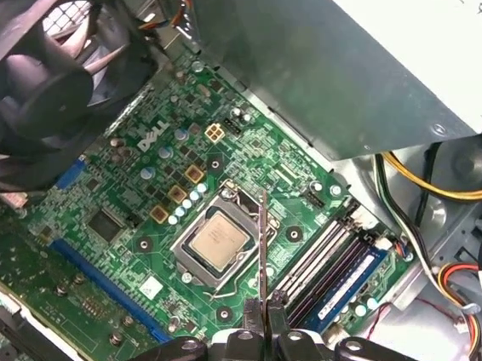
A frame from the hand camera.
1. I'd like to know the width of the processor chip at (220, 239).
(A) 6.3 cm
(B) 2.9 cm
B
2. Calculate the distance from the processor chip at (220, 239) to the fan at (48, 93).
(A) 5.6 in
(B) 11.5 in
A
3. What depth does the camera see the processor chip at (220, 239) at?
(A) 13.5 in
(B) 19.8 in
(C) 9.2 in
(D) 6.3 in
C
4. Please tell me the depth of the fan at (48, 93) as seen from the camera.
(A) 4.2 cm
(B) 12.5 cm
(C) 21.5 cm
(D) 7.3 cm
B
